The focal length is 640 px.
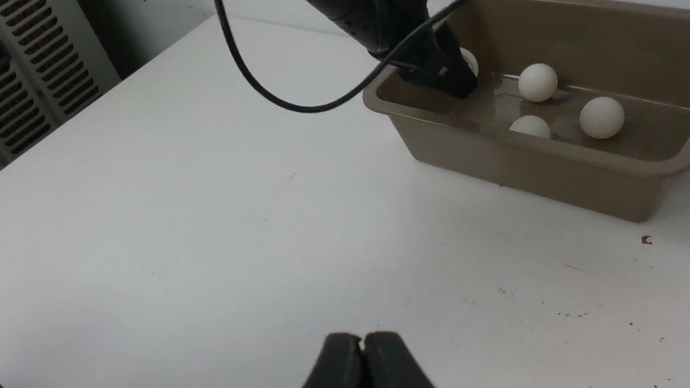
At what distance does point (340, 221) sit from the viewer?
0.643 m

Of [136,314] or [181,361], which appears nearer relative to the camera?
[181,361]

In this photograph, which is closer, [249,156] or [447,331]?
[447,331]

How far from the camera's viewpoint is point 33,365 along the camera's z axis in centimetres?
59.5

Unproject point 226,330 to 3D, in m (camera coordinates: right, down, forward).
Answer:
(-0.107, 0.124, 0.574)

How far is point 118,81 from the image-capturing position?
1.192 m

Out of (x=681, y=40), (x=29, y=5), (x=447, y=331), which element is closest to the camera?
(x=447, y=331)

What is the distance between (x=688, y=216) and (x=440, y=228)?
0.688ft

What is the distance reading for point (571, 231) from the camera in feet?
1.852

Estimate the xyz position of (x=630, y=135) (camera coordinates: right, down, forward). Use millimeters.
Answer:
(278, -56, 630)

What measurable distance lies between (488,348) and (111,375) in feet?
1.084

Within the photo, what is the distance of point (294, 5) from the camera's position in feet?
3.087

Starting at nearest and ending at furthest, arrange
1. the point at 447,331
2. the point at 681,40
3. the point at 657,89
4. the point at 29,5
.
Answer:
1. the point at 447,331
2. the point at 681,40
3. the point at 657,89
4. the point at 29,5

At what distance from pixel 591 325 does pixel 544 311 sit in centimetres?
3.7

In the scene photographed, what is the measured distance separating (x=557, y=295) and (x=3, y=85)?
35.35 inches

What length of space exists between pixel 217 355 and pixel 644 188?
0.379m

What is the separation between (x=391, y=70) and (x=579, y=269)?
10.50 inches

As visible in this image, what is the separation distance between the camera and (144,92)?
0.935m

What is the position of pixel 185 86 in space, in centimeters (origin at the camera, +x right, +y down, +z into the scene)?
(-22.7, -15.3, 91.8)

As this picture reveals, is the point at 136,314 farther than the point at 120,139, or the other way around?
the point at 120,139

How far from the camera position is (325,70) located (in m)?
0.860

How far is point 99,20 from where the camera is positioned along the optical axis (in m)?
1.326

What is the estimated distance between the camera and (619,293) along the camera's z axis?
50.9cm
